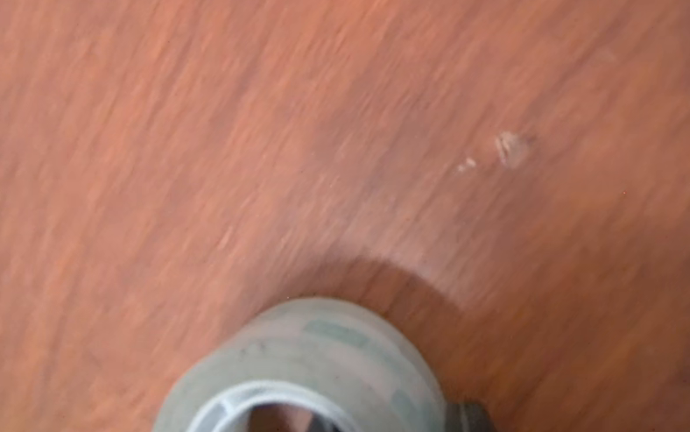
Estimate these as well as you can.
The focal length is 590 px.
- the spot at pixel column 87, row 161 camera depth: 12.9 cm
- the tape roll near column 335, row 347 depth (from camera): 9.6 cm
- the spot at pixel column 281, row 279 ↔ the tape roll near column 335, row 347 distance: 2.2 cm
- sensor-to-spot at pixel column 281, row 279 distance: 11.4 cm
